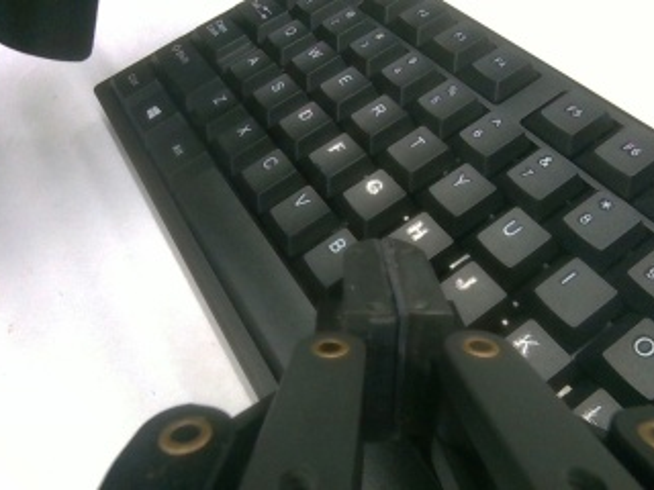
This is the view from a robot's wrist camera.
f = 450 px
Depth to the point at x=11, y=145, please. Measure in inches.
The point at x=11, y=145 sits about 7.6 in away.

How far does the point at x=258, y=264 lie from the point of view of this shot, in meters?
0.122 m.

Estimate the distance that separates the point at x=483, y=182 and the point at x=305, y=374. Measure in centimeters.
8.1 cm or so.

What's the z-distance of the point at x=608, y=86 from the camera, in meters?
0.156 m.

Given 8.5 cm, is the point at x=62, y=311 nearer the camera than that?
no

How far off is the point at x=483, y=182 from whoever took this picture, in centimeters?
11.8 cm or so.

